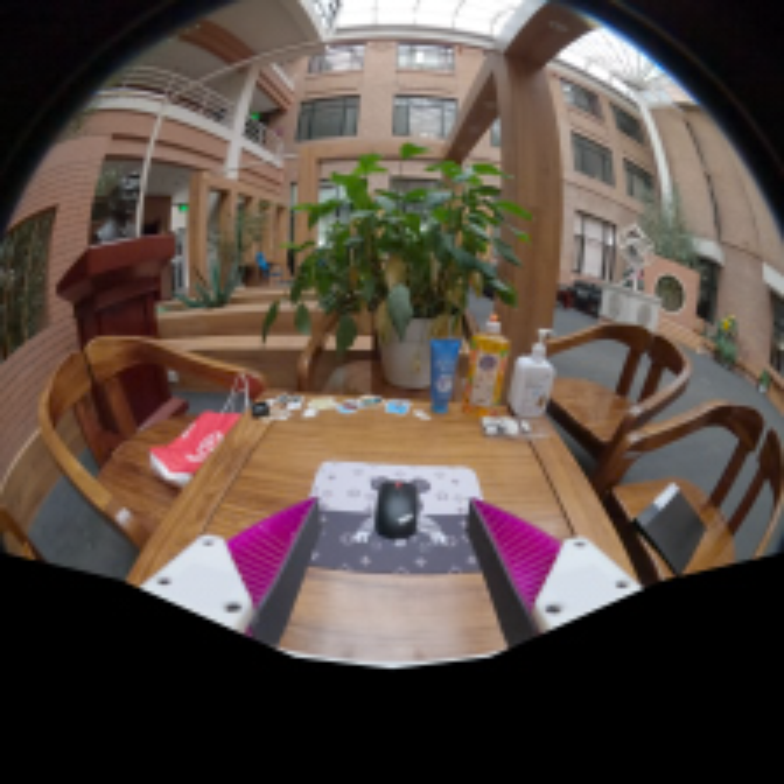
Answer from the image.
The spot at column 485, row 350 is 0.145 meters above the tabletop.
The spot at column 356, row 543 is 0.000 meters above the tabletop.
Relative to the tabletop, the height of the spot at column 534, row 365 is 0.120 meters.
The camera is 0.333 meters above the tabletop.
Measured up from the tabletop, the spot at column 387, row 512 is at 0.024 meters.
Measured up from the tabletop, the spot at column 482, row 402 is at 0.029 meters.
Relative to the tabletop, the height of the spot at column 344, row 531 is 0.000 meters.
